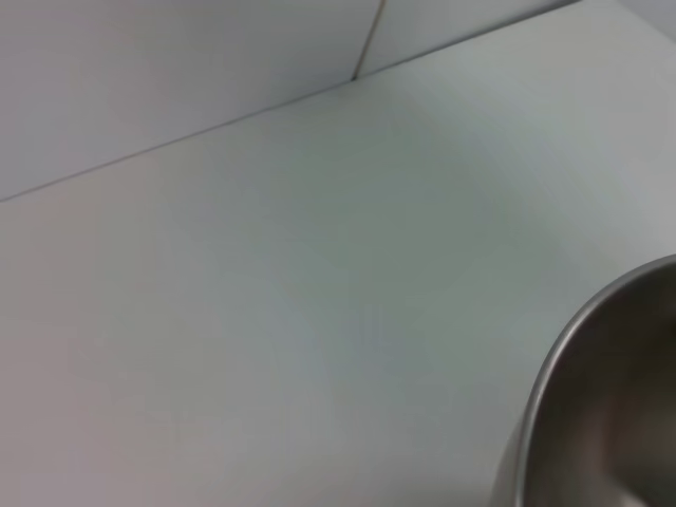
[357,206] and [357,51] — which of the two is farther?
[357,51]

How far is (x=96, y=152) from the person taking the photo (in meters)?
0.34

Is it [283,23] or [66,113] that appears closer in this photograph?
[66,113]

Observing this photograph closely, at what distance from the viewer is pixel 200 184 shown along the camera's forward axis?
367mm

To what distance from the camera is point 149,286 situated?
1.041 feet

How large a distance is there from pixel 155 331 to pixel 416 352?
0.13 m

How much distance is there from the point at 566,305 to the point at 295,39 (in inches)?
8.96

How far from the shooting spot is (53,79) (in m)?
0.29

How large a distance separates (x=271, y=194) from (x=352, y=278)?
0.07 m

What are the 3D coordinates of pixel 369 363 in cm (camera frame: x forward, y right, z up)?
(32.5, 1.9, -5.4)

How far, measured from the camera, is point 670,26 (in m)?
0.67

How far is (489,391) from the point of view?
0.33 metres

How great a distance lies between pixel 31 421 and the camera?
0.27 m

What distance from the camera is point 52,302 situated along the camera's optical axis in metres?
0.30

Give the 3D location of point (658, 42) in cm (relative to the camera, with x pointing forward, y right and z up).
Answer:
(64.7, 32.6, 21.3)

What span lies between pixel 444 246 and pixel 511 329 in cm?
6.3

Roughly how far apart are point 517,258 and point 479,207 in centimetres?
4.3

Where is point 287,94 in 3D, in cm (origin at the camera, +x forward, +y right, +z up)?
(42.5, -2.8, 10.7)

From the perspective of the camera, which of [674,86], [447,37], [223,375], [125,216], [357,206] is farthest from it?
[674,86]

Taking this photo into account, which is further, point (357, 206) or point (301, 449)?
point (357, 206)

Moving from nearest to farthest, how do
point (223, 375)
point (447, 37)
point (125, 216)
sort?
point (223, 375), point (125, 216), point (447, 37)

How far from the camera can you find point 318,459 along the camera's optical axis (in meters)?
0.29

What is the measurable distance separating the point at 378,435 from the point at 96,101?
0.21m
